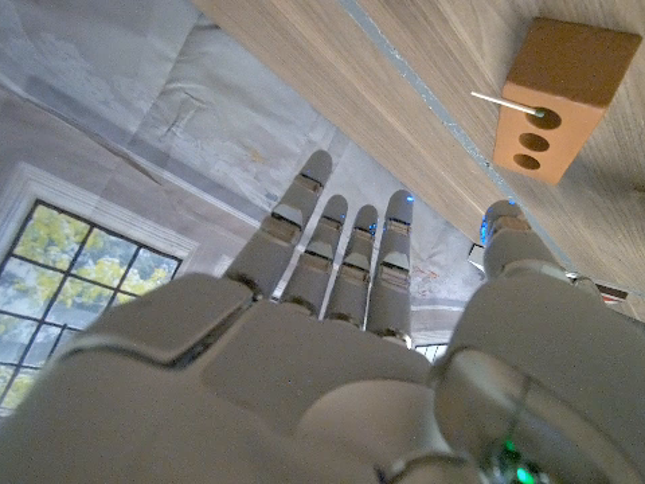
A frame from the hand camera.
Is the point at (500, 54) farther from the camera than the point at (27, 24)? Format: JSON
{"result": false}
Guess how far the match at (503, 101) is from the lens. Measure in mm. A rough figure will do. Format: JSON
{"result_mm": 175}
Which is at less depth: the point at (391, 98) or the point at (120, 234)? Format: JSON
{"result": "point at (391, 98)"}
